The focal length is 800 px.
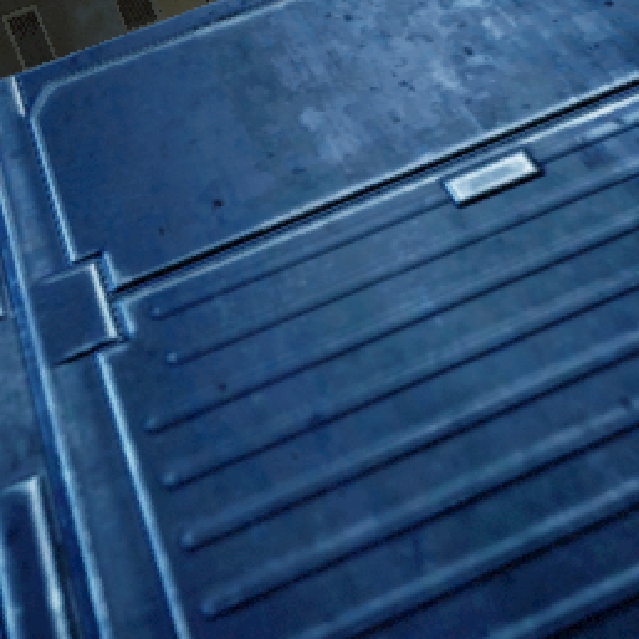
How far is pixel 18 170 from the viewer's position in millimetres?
914

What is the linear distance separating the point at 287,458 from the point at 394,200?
0.30 meters

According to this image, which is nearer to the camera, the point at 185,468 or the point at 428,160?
the point at 185,468

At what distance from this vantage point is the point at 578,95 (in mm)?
886

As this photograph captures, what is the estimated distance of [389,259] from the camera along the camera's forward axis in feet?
2.63

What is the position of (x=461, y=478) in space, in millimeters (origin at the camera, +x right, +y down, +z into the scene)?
(117, 130, 684)

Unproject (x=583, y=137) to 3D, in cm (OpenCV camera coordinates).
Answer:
(28, -20, 85)

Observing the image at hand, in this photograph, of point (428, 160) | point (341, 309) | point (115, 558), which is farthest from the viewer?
point (428, 160)

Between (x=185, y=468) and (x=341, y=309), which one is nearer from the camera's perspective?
(x=185, y=468)

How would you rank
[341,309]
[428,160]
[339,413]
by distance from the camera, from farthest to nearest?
[428,160] > [341,309] > [339,413]

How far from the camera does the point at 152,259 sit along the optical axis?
2.72 feet

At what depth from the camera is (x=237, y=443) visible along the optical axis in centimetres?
72

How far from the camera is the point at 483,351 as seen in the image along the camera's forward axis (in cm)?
74

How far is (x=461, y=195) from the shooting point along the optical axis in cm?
83

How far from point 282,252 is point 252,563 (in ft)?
1.01

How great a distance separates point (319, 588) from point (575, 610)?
0.19 m

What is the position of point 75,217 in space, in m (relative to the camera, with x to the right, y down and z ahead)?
(-0.27, -0.12, 0.87)

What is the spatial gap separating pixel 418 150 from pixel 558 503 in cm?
40

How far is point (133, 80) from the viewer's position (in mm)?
972

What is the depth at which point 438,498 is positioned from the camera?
0.68 metres

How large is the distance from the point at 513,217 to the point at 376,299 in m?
0.17

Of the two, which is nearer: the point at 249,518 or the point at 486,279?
the point at 249,518

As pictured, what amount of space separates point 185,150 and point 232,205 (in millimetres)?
105
